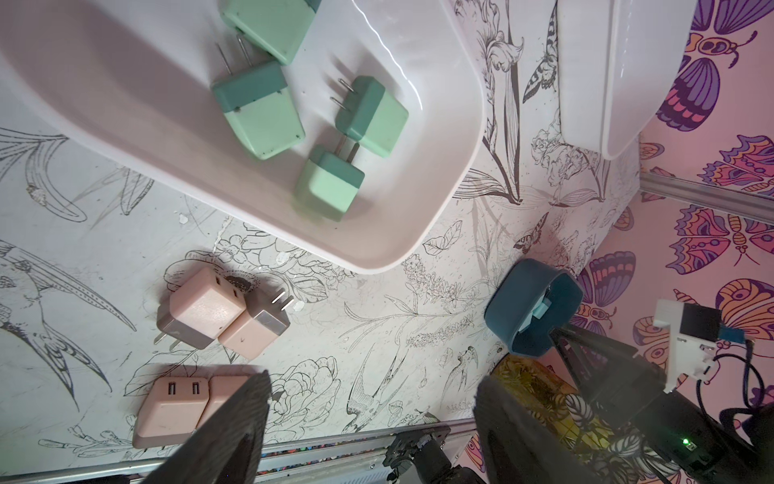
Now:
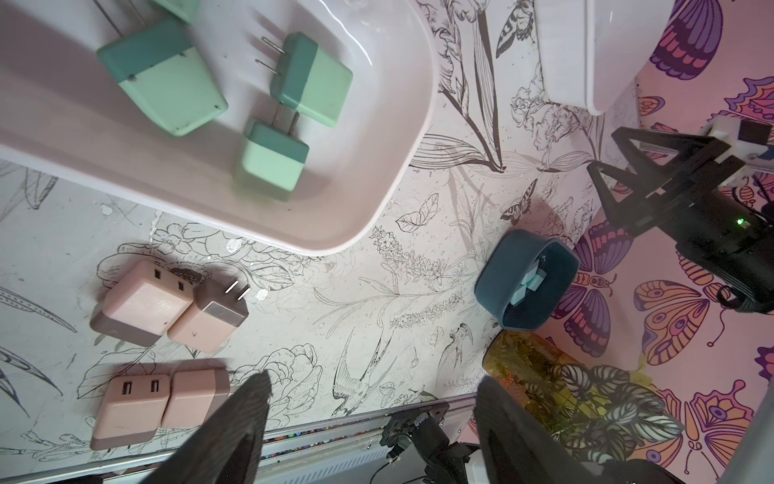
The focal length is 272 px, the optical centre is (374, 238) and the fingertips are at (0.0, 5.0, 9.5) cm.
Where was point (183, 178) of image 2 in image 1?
[256, 194]
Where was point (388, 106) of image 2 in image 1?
[433, 142]
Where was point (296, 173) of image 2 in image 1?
[351, 196]
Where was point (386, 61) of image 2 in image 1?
[438, 103]
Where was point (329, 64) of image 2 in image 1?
[392, 104]
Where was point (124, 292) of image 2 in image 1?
[191, 296]
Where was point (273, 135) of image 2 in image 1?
[338, 162]
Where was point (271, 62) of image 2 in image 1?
[341, 99]
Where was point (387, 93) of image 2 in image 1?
[433, 130]
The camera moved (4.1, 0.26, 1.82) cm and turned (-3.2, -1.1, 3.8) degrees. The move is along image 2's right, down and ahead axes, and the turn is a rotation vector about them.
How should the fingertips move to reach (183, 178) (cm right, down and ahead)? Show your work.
Same point in image 1: (256, 194)
Lens distortion: small
Corrected for the turn = (256, 194) rotated by (3.2, 1.1, -3.8) degrees = (258, 186)
Disparity in x = 258 - 183 = 75 px
Pixels from centre = 258 - 374 = -116 px
Depth = (focal length * move right - pixels from centre * move ahead) / disparity = (272 * 4.1 - (-116) * 1.82) / 75 = (1115.2 - (-211.12)) / 75 = 1326.32 / 75 = 17.7 cm
Right of the camera ≈ -12.4 cm
Down from the camera ≈ -3.7 cm
From the fingertips = (right, down, depth) - fingertips = (-12.4, -3.7, 17.7) - (0.0, 5.0, 9.5) = (-12.4, -8.7, 8.2) cm
Between the fingers? no
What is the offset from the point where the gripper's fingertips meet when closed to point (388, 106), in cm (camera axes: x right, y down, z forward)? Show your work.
Same point in image 1: (433, 142)
Lens distortion: small
Corrected for the turn = (433, 142) rotated by (3.2, 1.1, -3.8) degrees = (433, 120)
Disparity in x = 433 - 388 = 45 px
Pixels from centre = 433 - 374 = 59 px
Depth = (focal length * move right - pixels from centre * move ahead) / disparity = (272 * 4.1 - 59 * 1.82) / 45 = (1115.2 - 107.38) / 45 = 1007.82 / 45 = 22.4 cm
Right of the camera ≈ 1.2 cm
Down from the camera ≈ -10.2 cm
From the fingertips = (right, down, depth) - fingertips = (1.2, -10.2, 22.4) - (0.0, 5.0, 9.5) = (1.2, -15.2, 12.9) cm
Between the fingers? no
